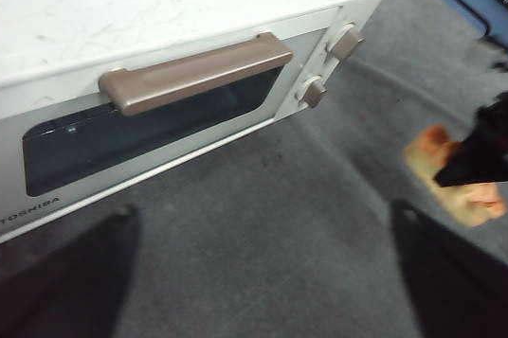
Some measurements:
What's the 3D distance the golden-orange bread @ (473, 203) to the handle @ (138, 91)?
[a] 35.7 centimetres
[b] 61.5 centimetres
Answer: a
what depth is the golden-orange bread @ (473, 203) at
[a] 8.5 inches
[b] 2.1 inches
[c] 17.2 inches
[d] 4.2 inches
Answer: c
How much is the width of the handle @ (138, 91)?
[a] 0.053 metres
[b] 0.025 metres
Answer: b
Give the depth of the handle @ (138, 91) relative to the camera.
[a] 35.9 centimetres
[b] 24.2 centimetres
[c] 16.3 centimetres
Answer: b
